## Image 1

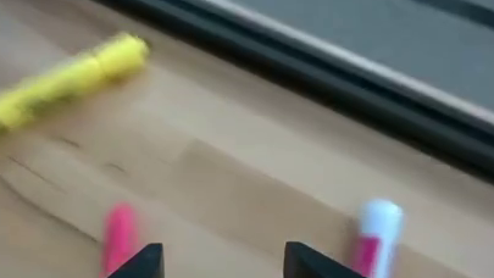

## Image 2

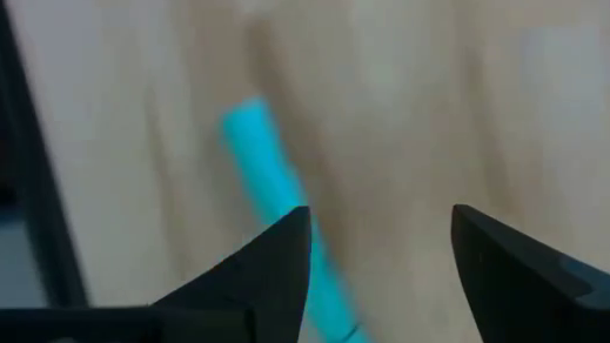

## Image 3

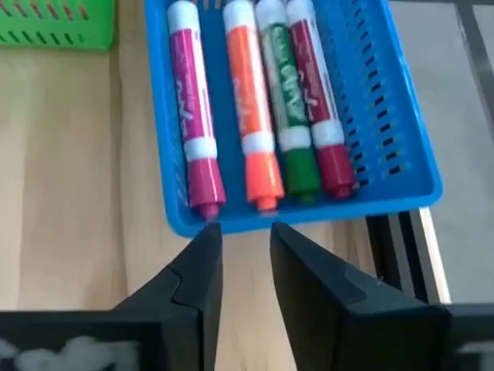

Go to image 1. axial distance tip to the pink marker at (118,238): 8 cm
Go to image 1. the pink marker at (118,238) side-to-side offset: 5 cm to the left
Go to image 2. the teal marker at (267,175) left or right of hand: left
